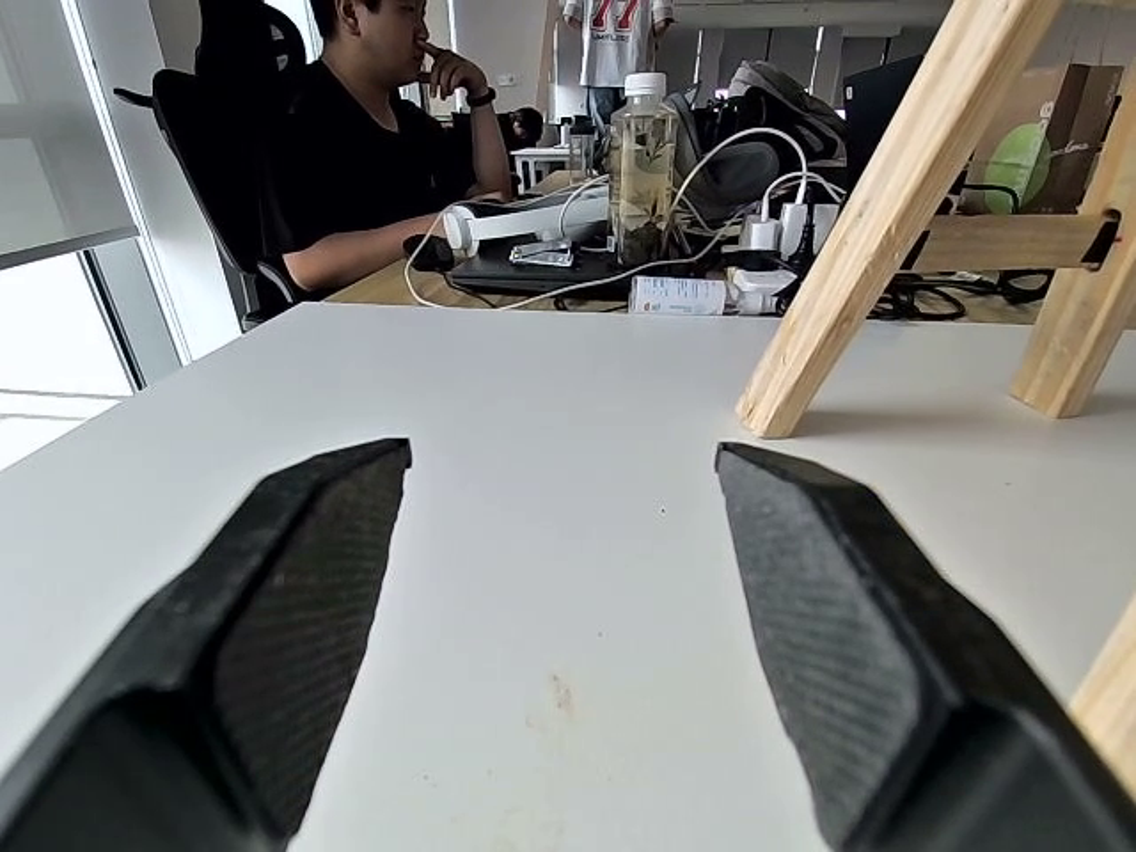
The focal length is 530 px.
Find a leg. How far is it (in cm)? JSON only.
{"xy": [987, 39], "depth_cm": 20.3}
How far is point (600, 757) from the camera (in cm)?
15.4
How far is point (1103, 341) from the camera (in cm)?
29.7
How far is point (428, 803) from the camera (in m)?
0.143
